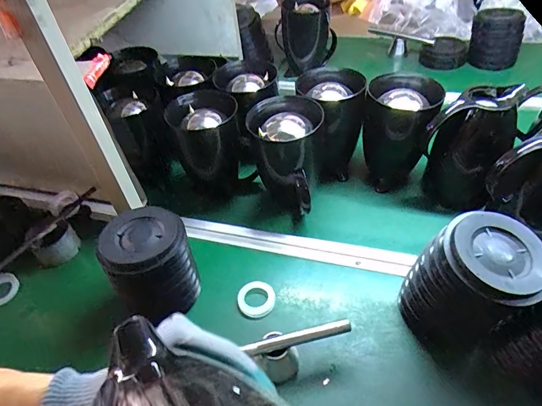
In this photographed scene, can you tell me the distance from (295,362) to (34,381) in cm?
33.4

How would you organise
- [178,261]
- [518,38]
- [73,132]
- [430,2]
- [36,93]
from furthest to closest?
[430,2], [518,38], [73,132], [36,93], [178,261]

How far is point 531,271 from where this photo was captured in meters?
0.438

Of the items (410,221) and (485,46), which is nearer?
(410,221)

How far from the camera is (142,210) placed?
1.909 feet

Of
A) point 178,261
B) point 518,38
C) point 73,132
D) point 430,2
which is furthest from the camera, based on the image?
point 430,2

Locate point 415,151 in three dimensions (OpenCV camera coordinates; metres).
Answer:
(0.276, -0.099, 0.731)

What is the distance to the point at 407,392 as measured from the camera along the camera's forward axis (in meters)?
0.498

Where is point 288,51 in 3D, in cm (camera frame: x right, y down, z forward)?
(5.0, -42.3, 107.0)

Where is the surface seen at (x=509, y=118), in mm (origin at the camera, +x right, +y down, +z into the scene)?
(380, -135, 611)

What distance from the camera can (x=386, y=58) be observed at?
1181 millimetres

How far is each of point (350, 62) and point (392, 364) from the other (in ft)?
3.111

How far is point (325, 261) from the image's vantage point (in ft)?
2.131

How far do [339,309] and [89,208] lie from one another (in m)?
0.521

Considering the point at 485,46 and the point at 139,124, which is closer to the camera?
the point at 139,124

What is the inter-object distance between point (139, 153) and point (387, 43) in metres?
0.838

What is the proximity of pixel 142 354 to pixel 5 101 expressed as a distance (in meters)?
0.630

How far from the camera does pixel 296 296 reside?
60.4cm

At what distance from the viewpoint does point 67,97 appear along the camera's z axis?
0.568 m

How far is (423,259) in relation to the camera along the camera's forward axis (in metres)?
0.517

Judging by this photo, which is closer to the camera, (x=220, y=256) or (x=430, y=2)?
(x=220, y=256)

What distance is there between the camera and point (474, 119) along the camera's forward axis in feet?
2.054
